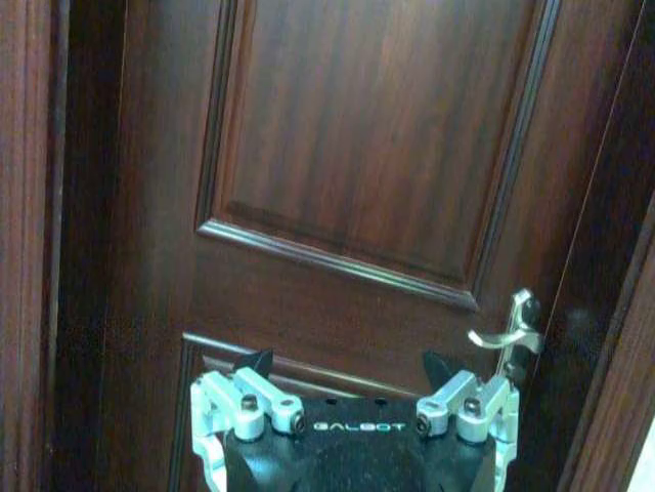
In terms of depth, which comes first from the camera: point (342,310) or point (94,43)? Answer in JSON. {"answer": "point (94,43)"}
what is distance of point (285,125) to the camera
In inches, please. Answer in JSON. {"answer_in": 20.1}
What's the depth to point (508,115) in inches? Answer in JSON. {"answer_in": 20.2}
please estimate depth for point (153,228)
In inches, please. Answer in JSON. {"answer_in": 20.5}
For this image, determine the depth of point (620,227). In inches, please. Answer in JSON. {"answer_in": 18.5}
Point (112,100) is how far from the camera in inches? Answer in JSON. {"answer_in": 18.2}
